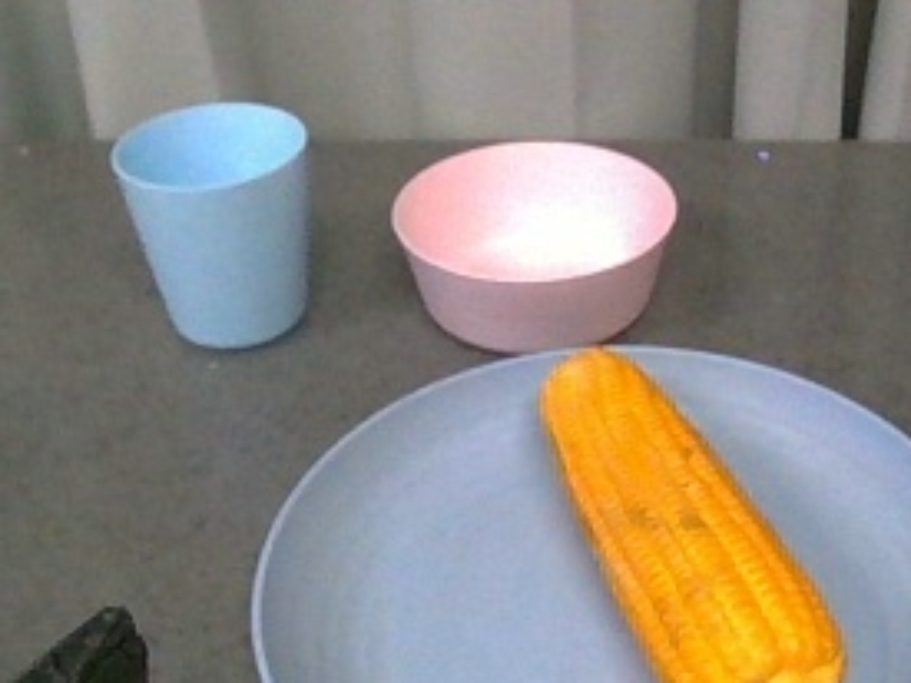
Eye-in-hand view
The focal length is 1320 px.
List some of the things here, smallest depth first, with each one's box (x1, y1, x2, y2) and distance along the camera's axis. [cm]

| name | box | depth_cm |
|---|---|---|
| light blue cup | [113, 103, 311, 348] | 50.2 |
| pink bowl | [391, 143, 676, 351] | 61.1 |

